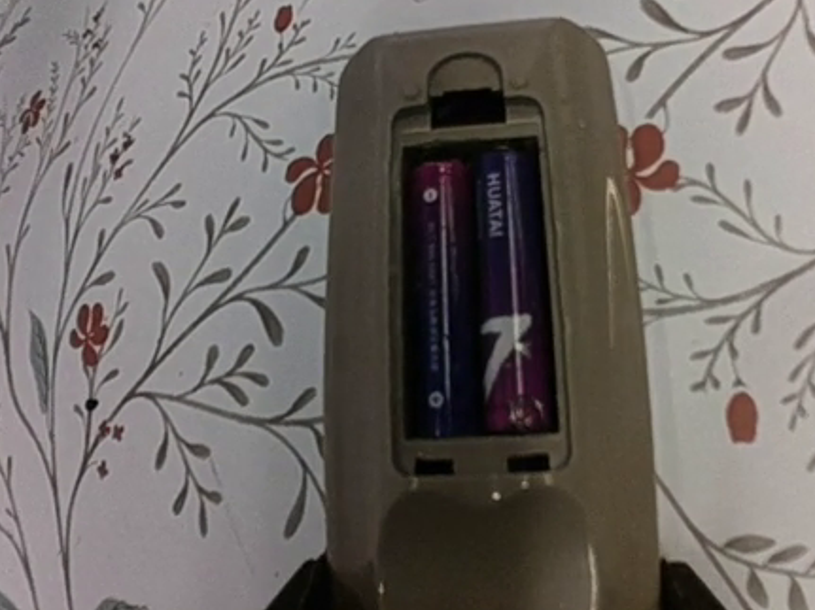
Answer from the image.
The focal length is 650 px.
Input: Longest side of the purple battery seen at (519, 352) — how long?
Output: 0.04 m.
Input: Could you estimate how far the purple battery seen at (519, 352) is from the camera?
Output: Roughly 0.09 m from the viewpoint.
